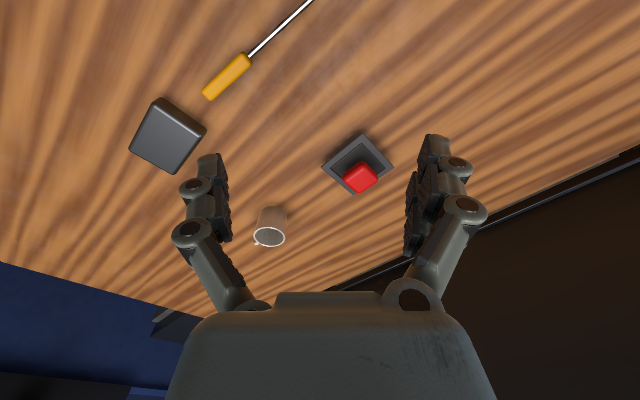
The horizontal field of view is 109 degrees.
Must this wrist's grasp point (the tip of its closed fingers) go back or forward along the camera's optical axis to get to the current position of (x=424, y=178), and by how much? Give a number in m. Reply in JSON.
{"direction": "back", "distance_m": 0.035}

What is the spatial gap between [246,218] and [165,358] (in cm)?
263.7

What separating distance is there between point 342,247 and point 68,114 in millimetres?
675

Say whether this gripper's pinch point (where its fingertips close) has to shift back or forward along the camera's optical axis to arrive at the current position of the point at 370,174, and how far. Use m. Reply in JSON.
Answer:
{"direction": "forward", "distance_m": 0.285}

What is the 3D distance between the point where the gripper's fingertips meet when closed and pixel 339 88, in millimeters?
303

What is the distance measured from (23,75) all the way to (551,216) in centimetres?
107.2

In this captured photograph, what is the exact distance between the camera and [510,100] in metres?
0.411

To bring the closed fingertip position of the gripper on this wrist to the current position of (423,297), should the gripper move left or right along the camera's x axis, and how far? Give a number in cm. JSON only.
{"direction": "right", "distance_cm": 2.6}

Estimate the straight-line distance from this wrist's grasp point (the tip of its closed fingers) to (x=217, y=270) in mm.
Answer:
87

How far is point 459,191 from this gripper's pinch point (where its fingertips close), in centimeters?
7.8

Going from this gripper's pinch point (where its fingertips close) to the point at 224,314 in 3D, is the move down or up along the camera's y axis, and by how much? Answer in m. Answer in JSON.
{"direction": "down", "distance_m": 0.049}

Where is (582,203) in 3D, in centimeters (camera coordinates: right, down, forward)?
(59.0, 0.8, 51.3)

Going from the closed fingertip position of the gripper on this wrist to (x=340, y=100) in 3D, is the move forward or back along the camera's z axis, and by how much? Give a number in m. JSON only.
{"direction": "forward", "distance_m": 0.263}

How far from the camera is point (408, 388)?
0.143 ft

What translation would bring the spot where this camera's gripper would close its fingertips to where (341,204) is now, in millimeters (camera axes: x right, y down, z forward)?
(54, 33, 437)

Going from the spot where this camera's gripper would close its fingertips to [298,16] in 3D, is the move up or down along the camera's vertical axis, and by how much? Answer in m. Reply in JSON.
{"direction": "up", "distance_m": 0.241}

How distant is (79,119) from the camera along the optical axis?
423mm

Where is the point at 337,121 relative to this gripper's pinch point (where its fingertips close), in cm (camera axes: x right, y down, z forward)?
(3.3, -12.7, 28.9)

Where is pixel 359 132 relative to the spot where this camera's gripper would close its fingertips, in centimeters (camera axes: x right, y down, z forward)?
(7.7, -11.1, 30.5)

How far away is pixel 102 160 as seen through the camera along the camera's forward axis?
19.04 inches
